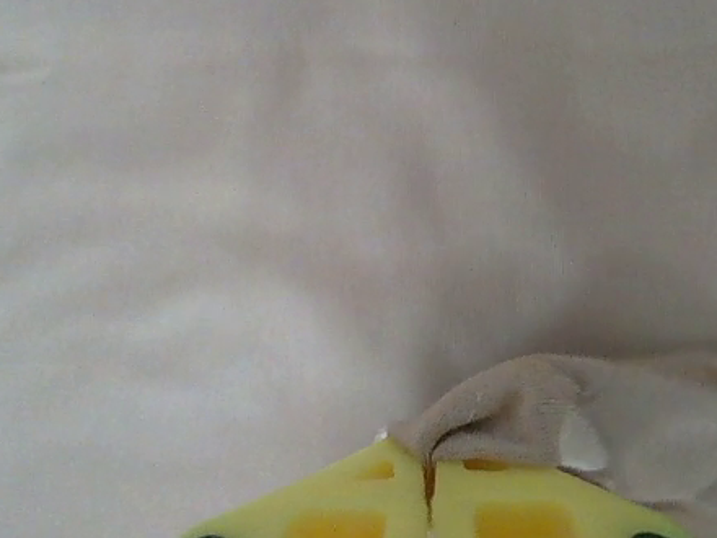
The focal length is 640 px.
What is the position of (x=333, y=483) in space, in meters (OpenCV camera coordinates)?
(-0.003, 0.025, 0.077)

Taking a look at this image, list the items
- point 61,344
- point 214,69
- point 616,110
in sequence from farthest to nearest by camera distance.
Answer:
point 61,344, point 214,69, point 616,110

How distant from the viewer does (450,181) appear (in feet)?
0.38

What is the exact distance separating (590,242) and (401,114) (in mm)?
42

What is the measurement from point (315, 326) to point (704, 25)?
93mm

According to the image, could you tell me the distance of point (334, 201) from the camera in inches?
4.97

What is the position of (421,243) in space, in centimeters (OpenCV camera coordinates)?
(1.2, -0.5, 12.3)

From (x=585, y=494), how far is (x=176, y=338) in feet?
0.34

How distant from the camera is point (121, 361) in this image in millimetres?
159

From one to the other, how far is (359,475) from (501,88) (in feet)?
0.22

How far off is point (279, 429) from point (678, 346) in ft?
0.29

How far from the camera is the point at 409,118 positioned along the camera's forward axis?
0.12 m

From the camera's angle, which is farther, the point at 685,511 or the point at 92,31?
the point at 92,31

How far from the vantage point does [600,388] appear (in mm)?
107

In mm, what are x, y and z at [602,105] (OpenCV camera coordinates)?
(41, -28, 103)

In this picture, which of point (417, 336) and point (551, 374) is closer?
point (551, 374)

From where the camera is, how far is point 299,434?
149mm

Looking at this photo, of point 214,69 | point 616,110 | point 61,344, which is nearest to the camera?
point 616,110

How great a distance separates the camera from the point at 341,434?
14.5 cm

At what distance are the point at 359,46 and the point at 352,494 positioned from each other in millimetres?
77

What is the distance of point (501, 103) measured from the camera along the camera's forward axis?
109 mm

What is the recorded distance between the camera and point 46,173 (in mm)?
148
